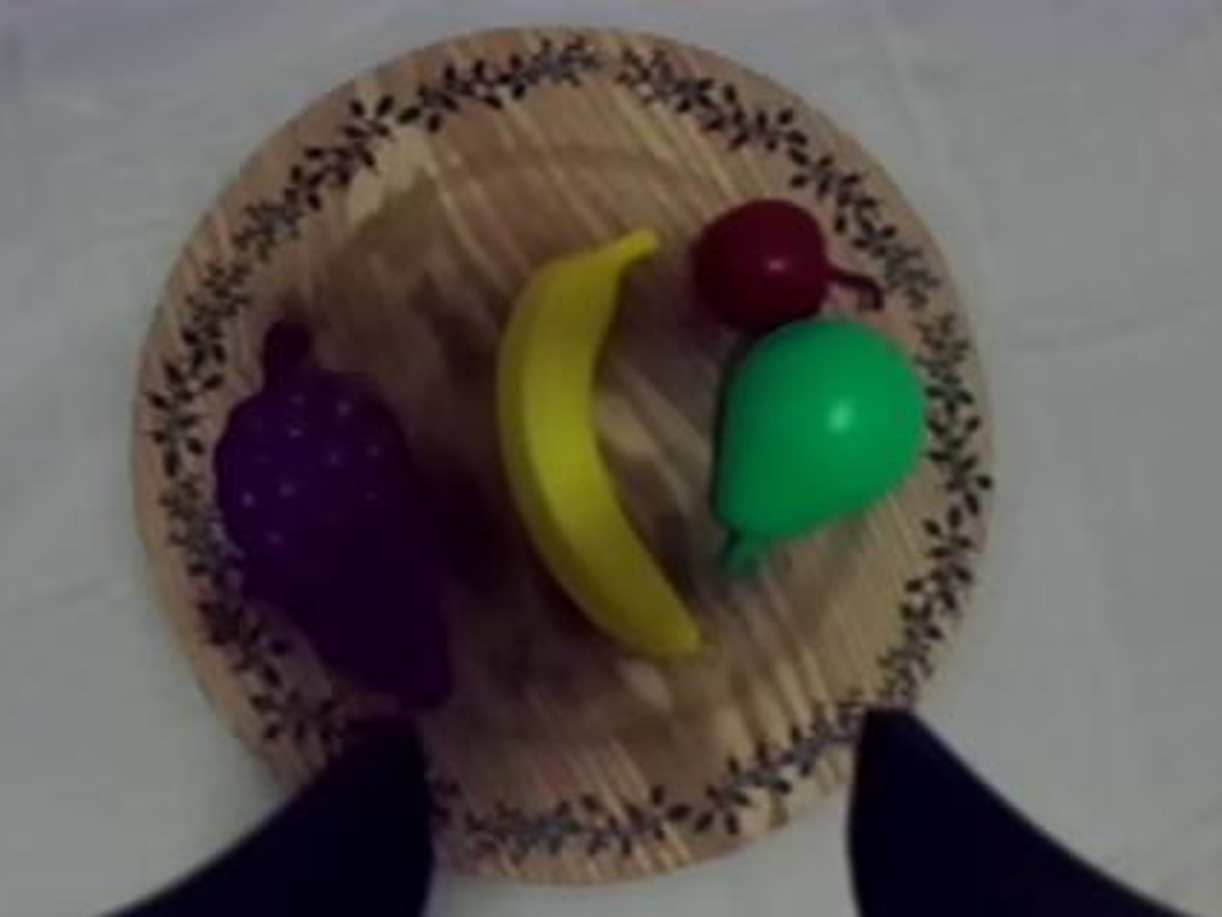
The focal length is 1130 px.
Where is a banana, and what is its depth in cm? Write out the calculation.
Location: (589, 448)
Opposite edges: (569, 256), (609, 637)
Size in the image = sqrt((609 - 569)^2 + (637 - 256)^2) = 383 px
True size ≈ 12.7 cm
Distance = focal length * true size / size in the image = 1130 * 12.7 / 383 = 37.5 cm
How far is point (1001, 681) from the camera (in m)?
0.421
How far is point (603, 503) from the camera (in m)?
0.354
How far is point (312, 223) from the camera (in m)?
0.361
